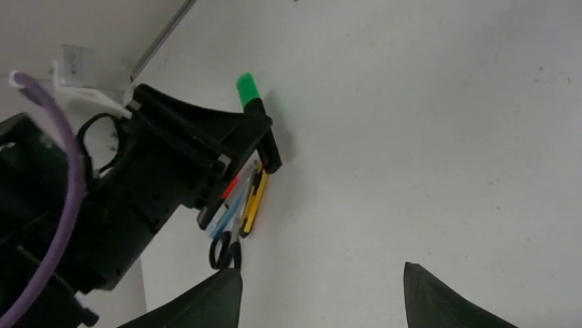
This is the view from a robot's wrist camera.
Take the small black scissors as the reference point: in the frame, is the green cap at (247, 89) up or down from it?
up
Would a 11 centimeters forward shift leave the gripper's fingertips beyond the small black scissors? Yes or no?
no
To line up with the gripper, should the green cap at (247, 89) travel right or left across the picture?
right
to avoid bumping into the small black scissors, should the gripper go left or right?
right
